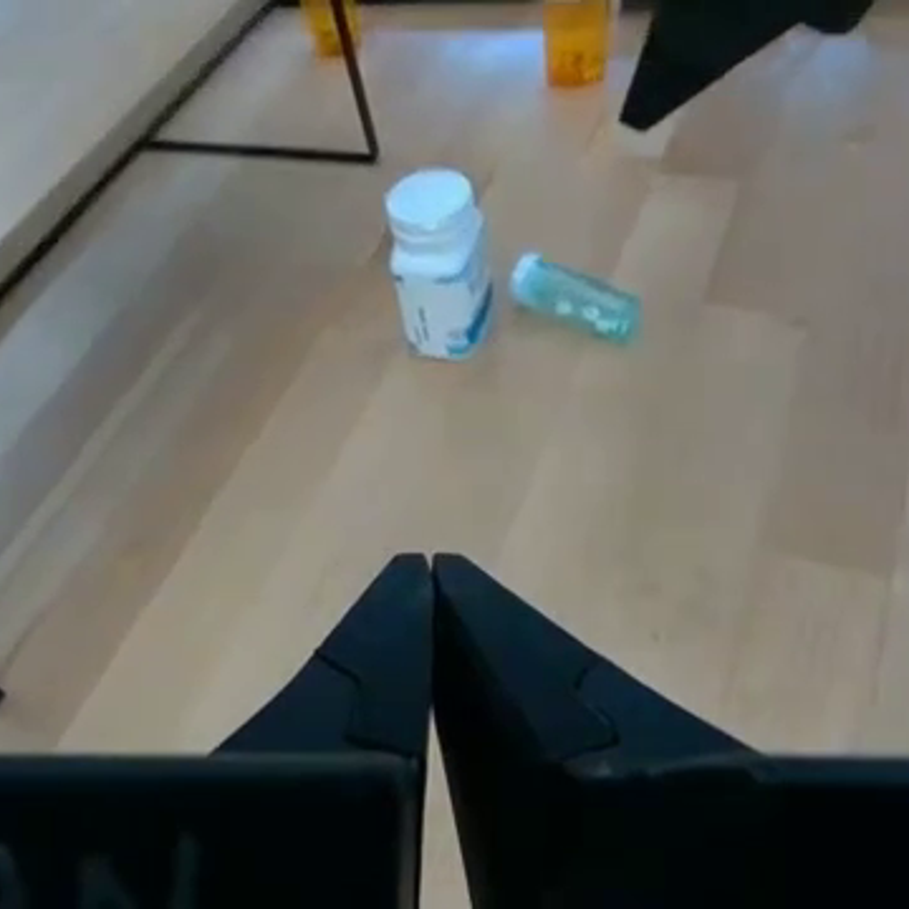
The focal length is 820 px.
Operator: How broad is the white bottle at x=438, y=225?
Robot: about 4.5 cm
